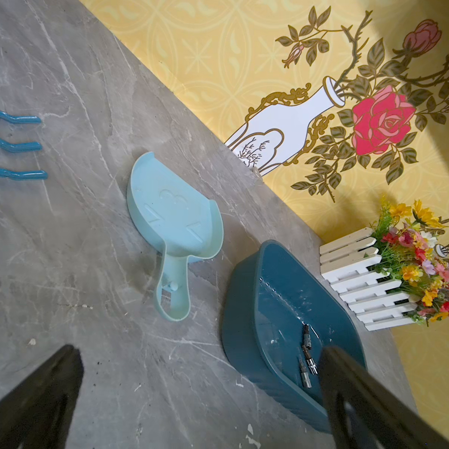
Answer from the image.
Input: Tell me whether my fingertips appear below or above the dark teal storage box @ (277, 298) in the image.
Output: below
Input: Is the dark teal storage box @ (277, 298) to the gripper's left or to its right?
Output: right
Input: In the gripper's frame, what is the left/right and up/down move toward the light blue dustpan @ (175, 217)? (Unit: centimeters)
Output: left by 2.7 centimeters, then down by 6.1 centimeters
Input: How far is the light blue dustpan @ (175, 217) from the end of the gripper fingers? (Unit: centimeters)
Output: 24.4 centimeters
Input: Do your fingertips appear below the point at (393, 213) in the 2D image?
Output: yes
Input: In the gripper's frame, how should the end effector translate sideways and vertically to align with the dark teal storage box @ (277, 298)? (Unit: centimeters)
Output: right by 13.2 centimeters, then down by 20.4 centimeters
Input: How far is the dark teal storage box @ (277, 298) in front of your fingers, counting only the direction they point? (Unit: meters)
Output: 0.245 meters
